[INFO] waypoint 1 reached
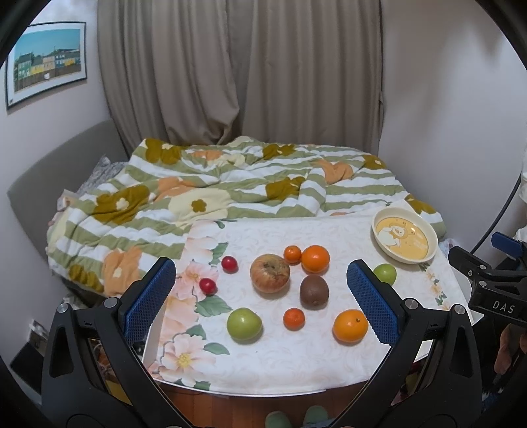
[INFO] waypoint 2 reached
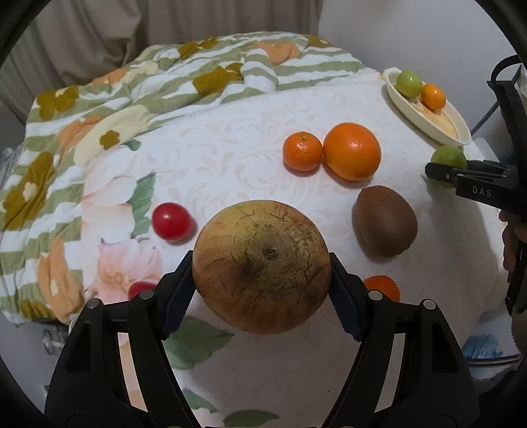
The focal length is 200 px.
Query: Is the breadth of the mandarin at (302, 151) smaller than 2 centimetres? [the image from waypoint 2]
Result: Nope.
